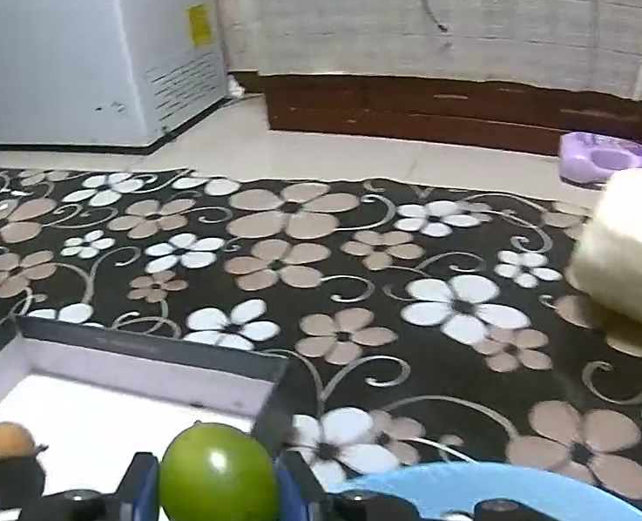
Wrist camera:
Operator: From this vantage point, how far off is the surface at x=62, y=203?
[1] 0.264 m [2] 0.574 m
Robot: [2] 0.574 m
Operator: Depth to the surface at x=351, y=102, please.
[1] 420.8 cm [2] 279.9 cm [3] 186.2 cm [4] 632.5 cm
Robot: [3] 186.2 cm
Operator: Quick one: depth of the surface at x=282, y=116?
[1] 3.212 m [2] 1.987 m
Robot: [2] 1.987 m
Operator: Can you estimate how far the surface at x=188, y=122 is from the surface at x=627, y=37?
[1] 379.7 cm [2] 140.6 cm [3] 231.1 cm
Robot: [2] 140.6 cm
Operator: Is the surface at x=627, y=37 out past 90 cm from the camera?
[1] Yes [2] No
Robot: [1] Yes
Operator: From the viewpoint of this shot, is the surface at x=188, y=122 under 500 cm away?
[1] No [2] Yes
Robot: [2] Yes
